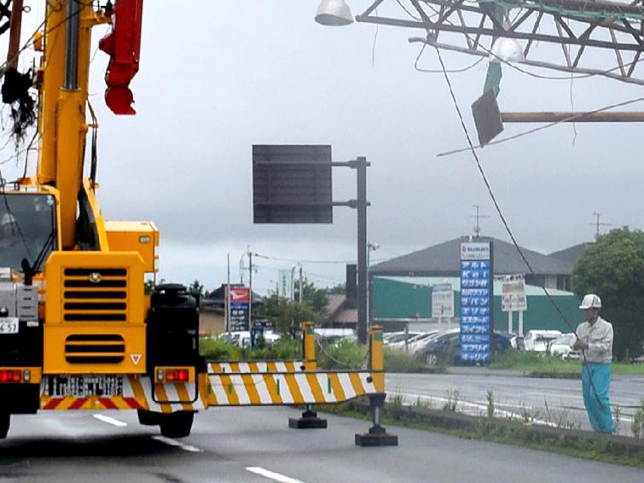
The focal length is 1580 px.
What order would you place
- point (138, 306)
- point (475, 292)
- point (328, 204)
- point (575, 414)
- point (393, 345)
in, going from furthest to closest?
point (393, 345)
point (475, 292)
point (328, 204)
point (575, 414)
point (138, 306)

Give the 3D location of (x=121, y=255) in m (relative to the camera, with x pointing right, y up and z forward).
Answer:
(-2.38, -0.17, 18.70)

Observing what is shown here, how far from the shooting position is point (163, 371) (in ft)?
62.5

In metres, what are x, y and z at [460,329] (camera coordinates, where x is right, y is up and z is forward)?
(5.19, -3.32, 60.53)

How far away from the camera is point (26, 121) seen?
20859 millimetres

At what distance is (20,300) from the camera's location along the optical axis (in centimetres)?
1803

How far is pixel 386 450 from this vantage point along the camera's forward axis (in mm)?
18566

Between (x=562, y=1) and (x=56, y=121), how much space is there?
6.38m

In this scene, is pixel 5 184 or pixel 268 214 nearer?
pixel 5 184

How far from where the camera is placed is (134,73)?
814 inches

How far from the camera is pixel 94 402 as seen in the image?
18.6 meters

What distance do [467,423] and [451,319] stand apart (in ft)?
146

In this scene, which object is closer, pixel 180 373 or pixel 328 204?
pixel 180 373

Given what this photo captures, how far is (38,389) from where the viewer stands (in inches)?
727

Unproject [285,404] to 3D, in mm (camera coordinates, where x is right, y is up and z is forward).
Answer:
(-464, -2037, 19966)

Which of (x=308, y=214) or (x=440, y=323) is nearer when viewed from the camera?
(x=308, y=214)

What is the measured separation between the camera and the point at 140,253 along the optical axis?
63.4 feet

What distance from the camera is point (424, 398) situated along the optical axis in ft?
95.0

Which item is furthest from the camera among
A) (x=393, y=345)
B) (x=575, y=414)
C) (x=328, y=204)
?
(x=393, y=345)

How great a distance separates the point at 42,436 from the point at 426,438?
5.31 m

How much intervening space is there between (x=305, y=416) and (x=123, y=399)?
475 cm

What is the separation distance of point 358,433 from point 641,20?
6654 millimetres

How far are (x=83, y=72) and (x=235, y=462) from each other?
549 cm
